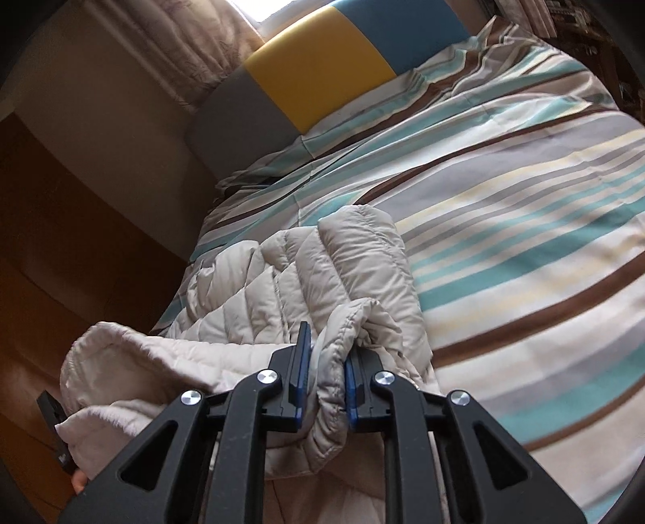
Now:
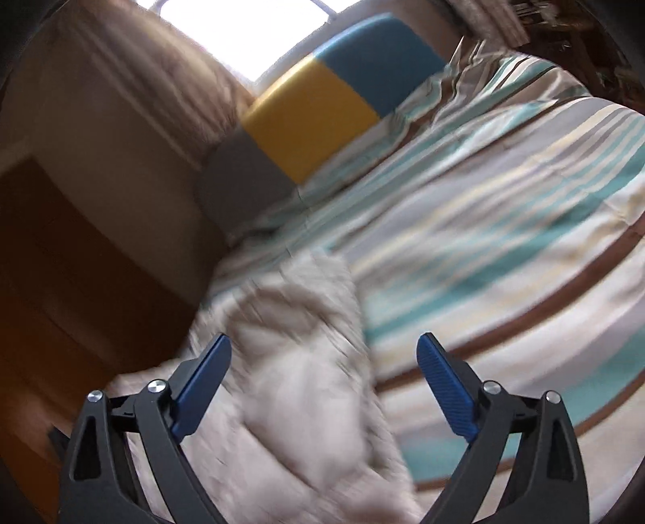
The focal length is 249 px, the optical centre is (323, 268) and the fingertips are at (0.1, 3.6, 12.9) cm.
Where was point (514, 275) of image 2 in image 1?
[561, 262]
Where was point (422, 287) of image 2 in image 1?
[473, 256]
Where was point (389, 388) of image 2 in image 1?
[445, 364]
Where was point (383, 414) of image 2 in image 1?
[442, 392]
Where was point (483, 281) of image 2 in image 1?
[534, 261]
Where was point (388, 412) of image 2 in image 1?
[447, 389]
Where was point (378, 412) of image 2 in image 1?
[438, 388]
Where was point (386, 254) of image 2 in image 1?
[430, 216]
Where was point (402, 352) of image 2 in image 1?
[456, 323]
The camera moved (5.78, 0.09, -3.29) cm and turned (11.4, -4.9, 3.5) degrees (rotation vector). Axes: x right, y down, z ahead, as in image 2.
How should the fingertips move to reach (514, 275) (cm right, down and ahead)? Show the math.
Match in image 1: (561, 262)
Lens distortion: too large to triangulate
Depth ~ 14.2 cm
Right of the camera ~ 14.0 cm
Down from the camera ~ 0.5 cm
From the fingertips = (right, down, depth) - fingertips = (14.0, 0.5, 14.2) - (0.1, 3.6, 12.9) = (13.9, -3.1, 1.3) cm
Would the fingertips close on that exact spot? no
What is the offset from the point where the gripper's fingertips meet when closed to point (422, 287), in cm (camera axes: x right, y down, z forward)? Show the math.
Match in image 1: (473, 256)
Lens distortion: too large to triangulate
Depth ~ 20.6 cm
Right of the camera ~ 8.7 cm
Down from the camera ~ 1.6 cm
From the fingertips = (right, down, depth) - fingertips = (8.7, 1.6, 20.6) - (0.1, 3.6, 12.9) = (8.6, -2.0, 7.7) cm
Would the fingertips close on that exact spot? no
